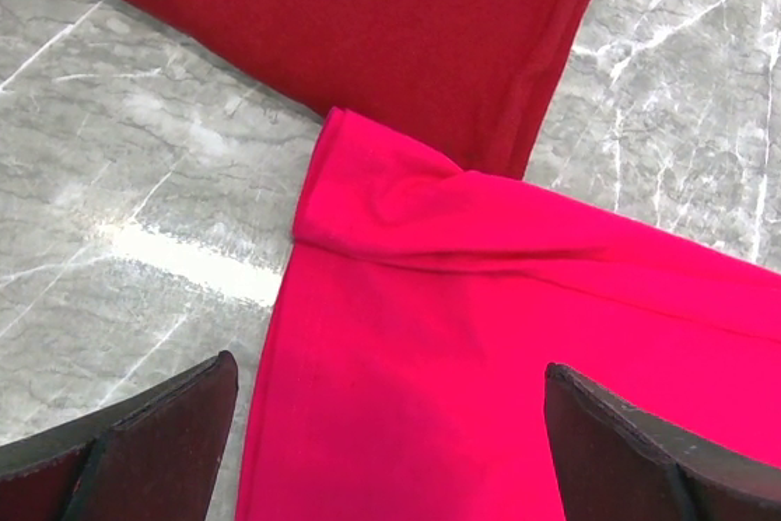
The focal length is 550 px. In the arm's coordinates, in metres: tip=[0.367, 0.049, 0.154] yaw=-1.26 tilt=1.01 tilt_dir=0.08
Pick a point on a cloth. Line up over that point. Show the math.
Cloth: at (399, 514)
Spot straight below the gripper: (309, 364)
Error right in the picture ≈ 0.050 m
Error up in the picture ≈ -0.079 m
Picture right, in the arm's axes = (cos(yaw), sin(yaw)) = (cos(-1.26), sin(-1.26)) = (0.306, -0.952)
Picture up, in the arm's axes = (-sin(yaw), cos(yaw)) = (0.952, 0.306)
Move = error right × picture right + error up × picture up = 0.050 × (0.306, -0.952) + (-0.079) × (0.952, 0.306) = (-0.060, -0.072) m
New position = tip + move = (0.367, 0.049) + (-0.060, -0.072) = (0.307, -0.023) m
Distance to move = √((-0.060)² + (-0.072)²) = 0.094 m
Lined up to begin with (within 0.02 m)? 0.094 ≥ 0.02, so no
